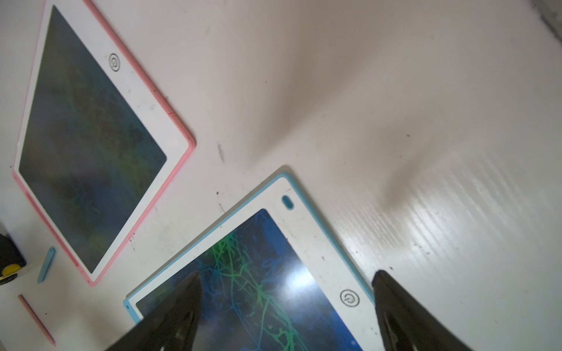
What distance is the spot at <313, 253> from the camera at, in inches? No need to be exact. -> 6 inches.
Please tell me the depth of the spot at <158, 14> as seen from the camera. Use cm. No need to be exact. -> 14 centimetres.
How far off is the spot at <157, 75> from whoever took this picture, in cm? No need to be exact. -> 15 centimetres.
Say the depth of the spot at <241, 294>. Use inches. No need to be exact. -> 7 inches.
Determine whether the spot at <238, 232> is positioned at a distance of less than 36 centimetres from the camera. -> Yep.
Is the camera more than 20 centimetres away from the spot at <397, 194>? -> Nope.
